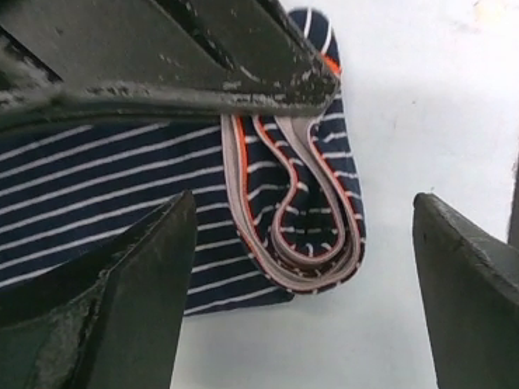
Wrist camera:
the cloth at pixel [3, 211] along-axis distance ahead of gripper = 2.8 cm
sideways alignment to the cloth = Left 11.1 cm
